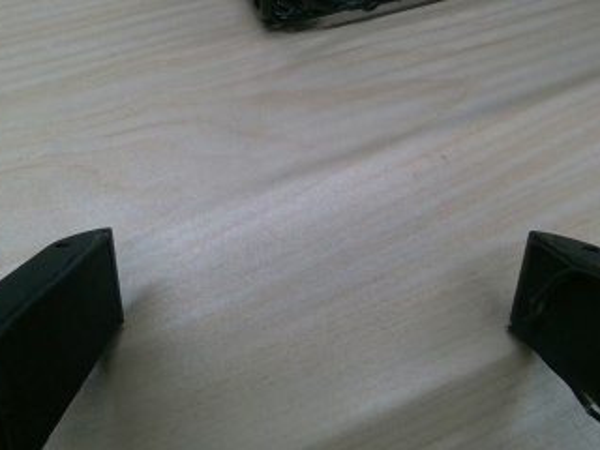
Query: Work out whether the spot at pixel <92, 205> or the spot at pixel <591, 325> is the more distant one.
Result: spot at pixel <92, 205>
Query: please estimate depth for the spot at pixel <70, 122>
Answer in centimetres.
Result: 12.4
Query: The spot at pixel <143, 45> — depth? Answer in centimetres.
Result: 14.0
